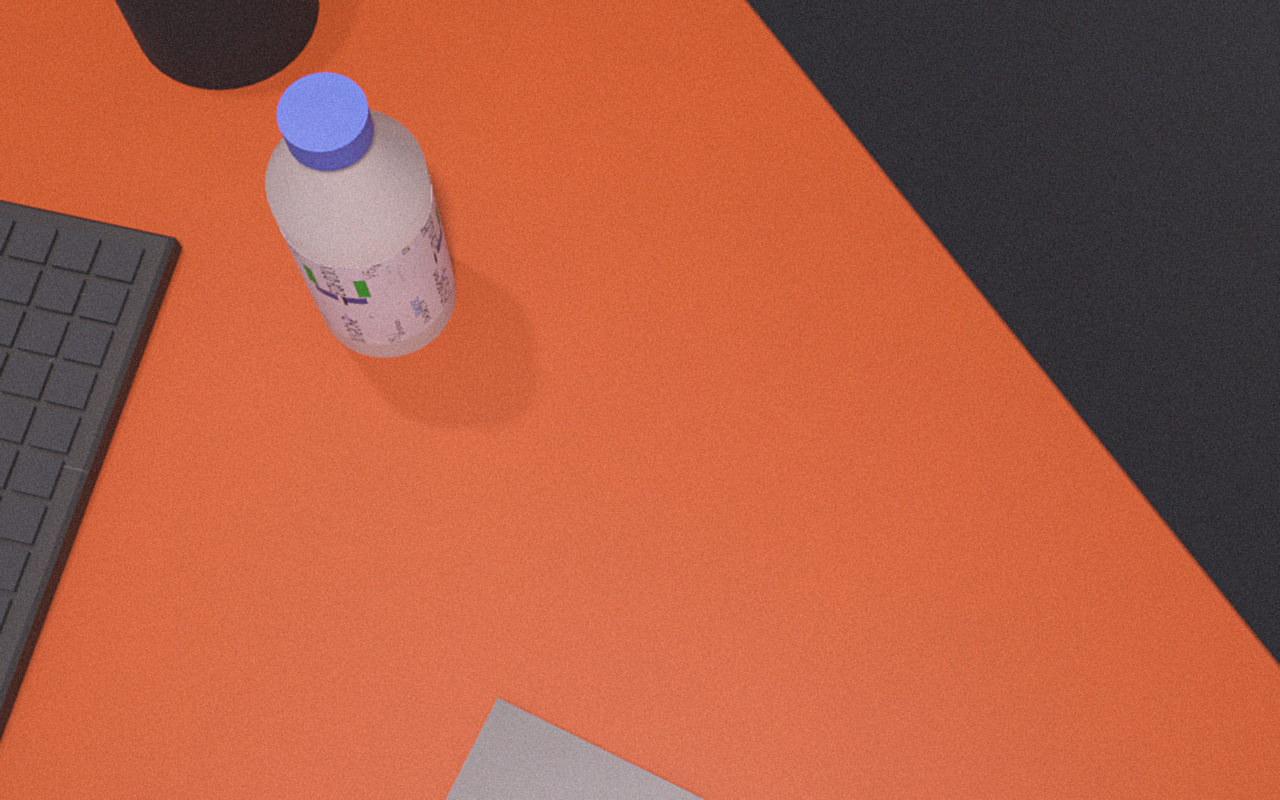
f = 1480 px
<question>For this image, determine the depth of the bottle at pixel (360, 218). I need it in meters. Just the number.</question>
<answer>0.512</answer>
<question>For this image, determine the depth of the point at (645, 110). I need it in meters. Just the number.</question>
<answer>0.658</answer>
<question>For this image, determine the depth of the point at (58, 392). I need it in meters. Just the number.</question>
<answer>0.591</answer>
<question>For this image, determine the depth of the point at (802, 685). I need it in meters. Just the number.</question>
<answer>0.573</answer>
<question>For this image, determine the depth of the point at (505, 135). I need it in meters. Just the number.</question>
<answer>0.653</answer>
